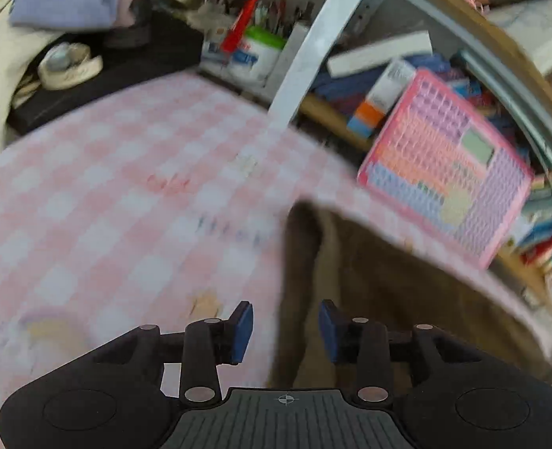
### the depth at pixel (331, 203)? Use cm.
35.7

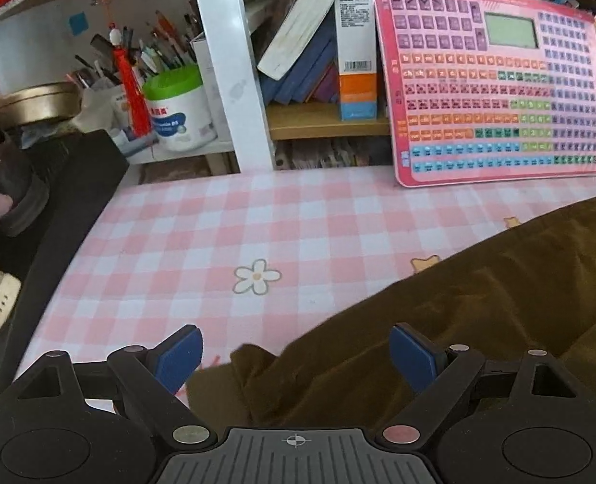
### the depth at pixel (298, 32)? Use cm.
28.7

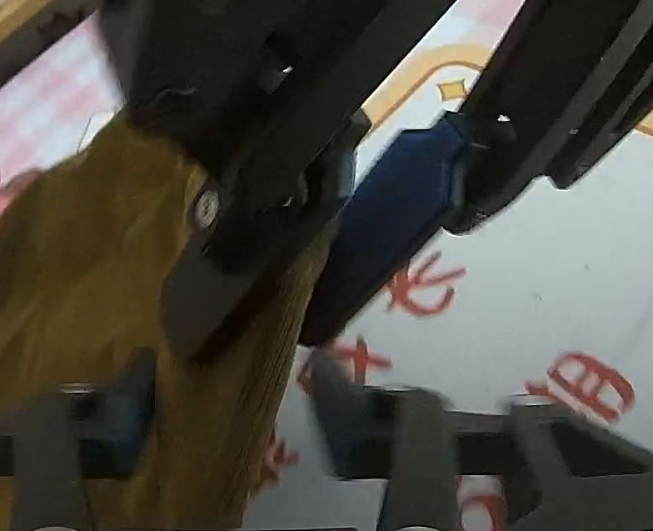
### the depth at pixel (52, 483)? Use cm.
7.0

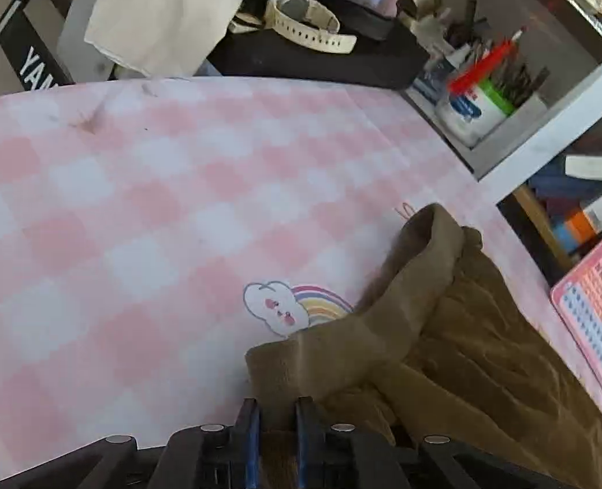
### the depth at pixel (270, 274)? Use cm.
21.4

